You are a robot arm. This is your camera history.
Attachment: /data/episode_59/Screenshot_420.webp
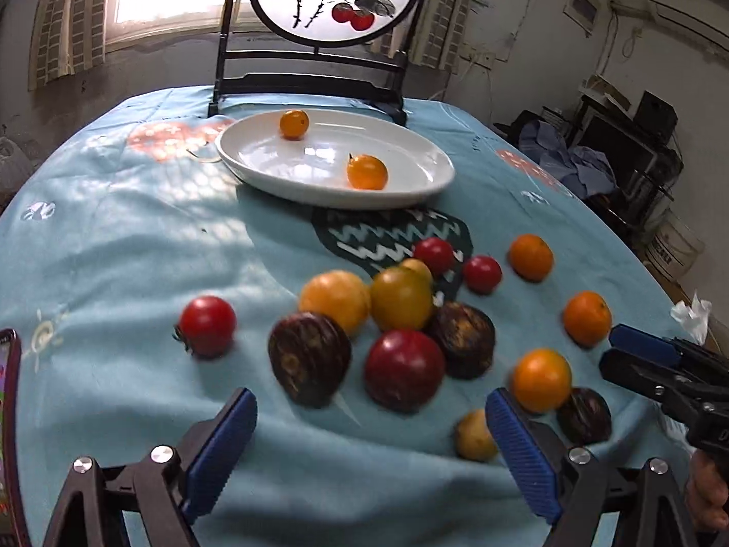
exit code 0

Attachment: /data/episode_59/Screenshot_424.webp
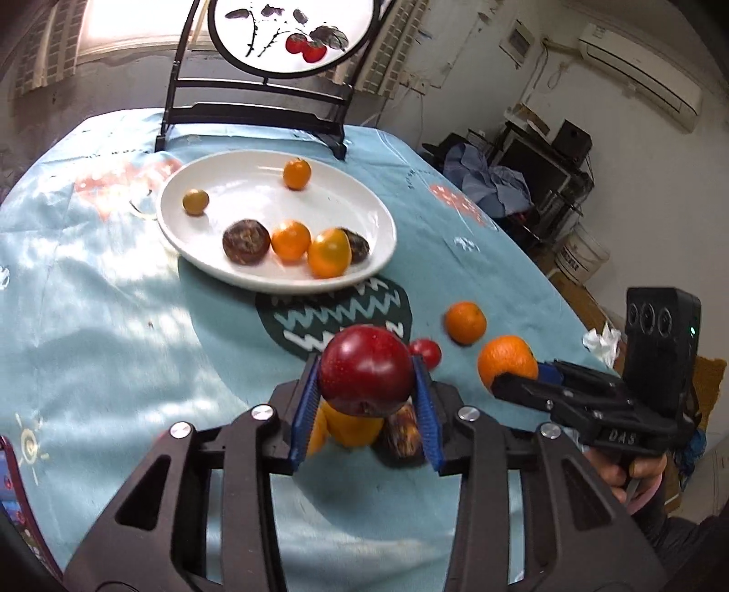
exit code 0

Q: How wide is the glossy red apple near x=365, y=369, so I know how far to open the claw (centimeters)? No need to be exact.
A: Roughly 4 cm.
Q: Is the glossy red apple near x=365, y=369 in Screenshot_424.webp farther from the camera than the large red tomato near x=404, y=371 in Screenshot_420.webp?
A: No.
